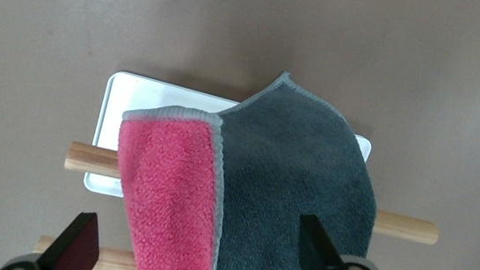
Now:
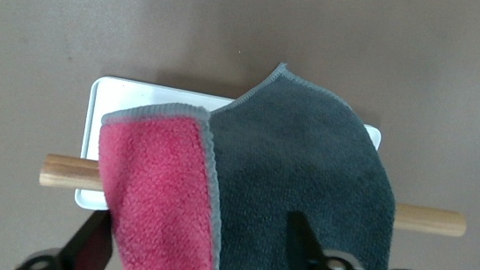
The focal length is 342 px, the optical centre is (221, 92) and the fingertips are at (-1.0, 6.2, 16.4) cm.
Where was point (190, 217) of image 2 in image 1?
[196, 207]
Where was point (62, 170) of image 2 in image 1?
[85, 156]
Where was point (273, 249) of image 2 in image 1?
[265, 241]
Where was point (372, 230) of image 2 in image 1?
[353, 232]
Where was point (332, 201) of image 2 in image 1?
[320, 204]
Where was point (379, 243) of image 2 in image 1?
[358, 243]
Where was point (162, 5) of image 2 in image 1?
[179, 10]
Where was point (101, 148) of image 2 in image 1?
[121, 140]
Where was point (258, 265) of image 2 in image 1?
[251, 254]
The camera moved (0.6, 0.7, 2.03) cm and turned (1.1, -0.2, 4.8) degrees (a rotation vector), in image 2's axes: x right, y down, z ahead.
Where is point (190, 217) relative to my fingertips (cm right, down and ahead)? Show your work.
Same point in image 1: (196, 207)
Lens distortion: small
Corrected for the turn = (196, 207) rotated by (-1.1, 0.2, -4.8) degrees = (207, 216)
Disparity in x = 207 - 190 = 17 px
Pixels from centre = 207 - 221 = -14 px
Depth = (focal length * move right - pixels from centre * move ahead) / disparity = (342 * 0.6 - (-14) * 2.03) / 17 = (205.2 - (-28.42)) / 17 = 233.62 / 17 = 13.7 cm
Right of the camera = (x - centre x) * depth / focal length = (190 - 221) * 13.7 / 342 = -1.2 cm
Down from the camera = (y - centre y) * depth / focal length = (217 - 92) * 13.7 / 342 = 5.0 cm
Offset = (right, down, depth) - fingertips = (-1.2, 5.0, 13.7) - (-1.0, 6.2, 16.4) = (-0.2, -1.2, -2.7) cm
Would the fingertips close on that exact spot? maybe
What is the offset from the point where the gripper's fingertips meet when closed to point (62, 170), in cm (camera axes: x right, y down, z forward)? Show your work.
Same point in image 1: (85, 156)
Lens distortion: small
Corrected for the turn = (85, 156) rotated by (-1.1, 0.2, -4.8) degrees = (92, 174)
Disparity in x = 92 - 62 = 30 px
Pixels from centre = 92 - 221 = -129 px
Depth = (focal length * move right - pixels from centre * move ahead) / disparity = (342 * 0.6 - (-129) * 2.03) / 30 = (205.2 - (-261.87)) / 30 = 467.07 / 30 = 15.6 cm
Right of the camera = (x - centre x) * depth / focal length = (62 - 221) * 15.6 / 342 = -7.3 cm
Down from the camera = (y - centre y) * depth / focal length = (170 - 92) * 15.6 / 342 = 3.6 cm
Offset = (right, down, depth) - fingertips = (-7.3, 3.6, 15.6) - (-1.0, 6.2, 16.4) = (-6.3, -2.6, -0.8) cm
Would the fingertips close on that exact spot? no
